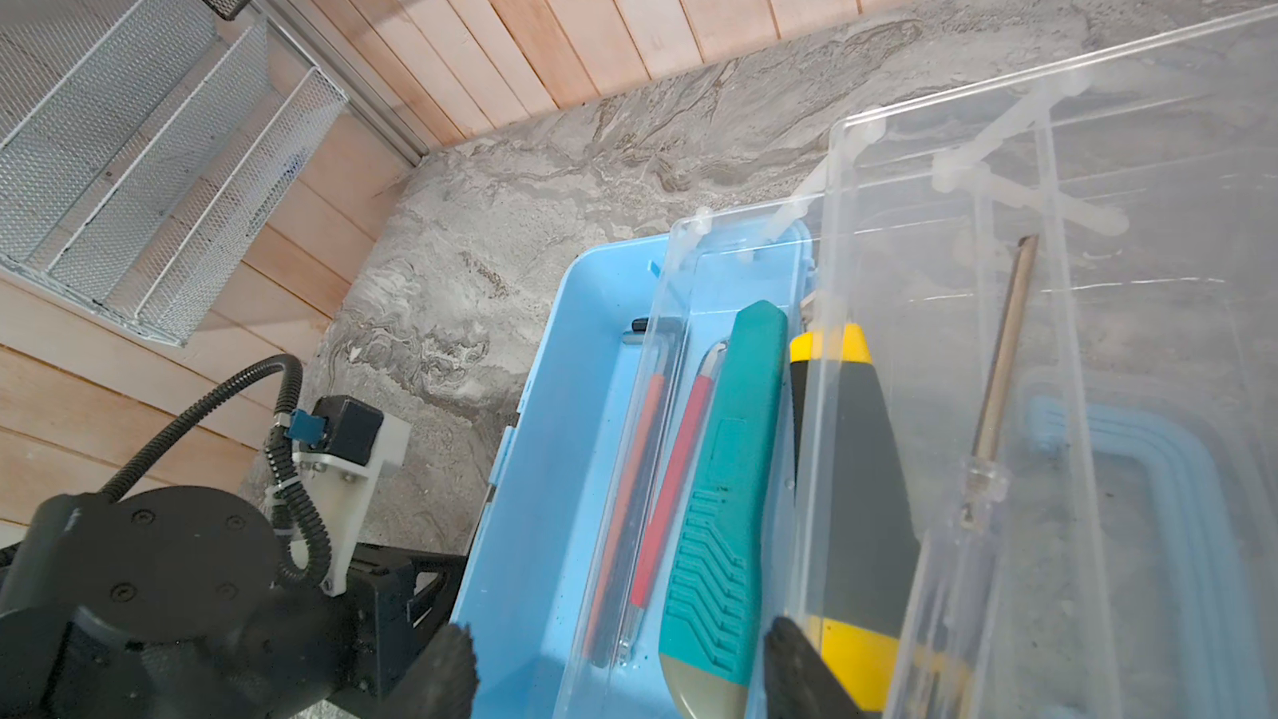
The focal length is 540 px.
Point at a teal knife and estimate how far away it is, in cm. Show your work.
Location: (726, 508)
Endpoints: (683, 520), (761, 531)
Size in the image = √((761 − 683)² + (531 − 520)²) = 79 px
Actual size ≈ 2.9 cm
Depth = focal length × actual size ÷ size in the image = 540 × 2.9 ÷ 79 = 19.8 cm
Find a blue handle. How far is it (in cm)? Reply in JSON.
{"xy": [1211, 595], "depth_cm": 18.4}
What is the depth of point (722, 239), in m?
0.273
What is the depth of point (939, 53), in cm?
36.1
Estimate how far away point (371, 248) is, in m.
0.797
